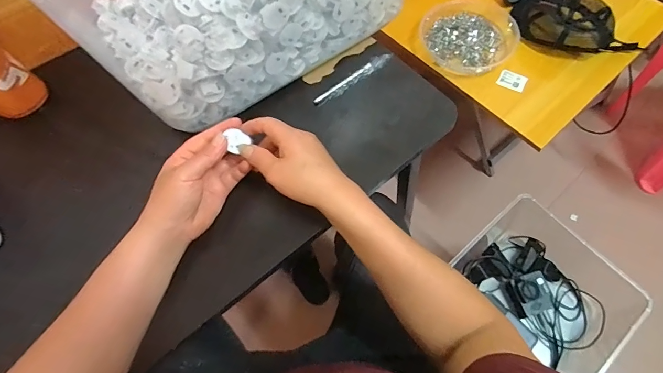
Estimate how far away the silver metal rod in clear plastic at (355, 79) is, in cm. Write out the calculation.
Endpoints: (314, 104), (391, 54)
Actual size ~ 13.5 cm
Size in pixels = sqrt((391 - 314)**2 + (104 - 54)**2) = 92 px
Focal length ~ 370 px
Depth = focal length * actual size / size in pixels = 370 * 13.5 / 92 = 54.3 cm
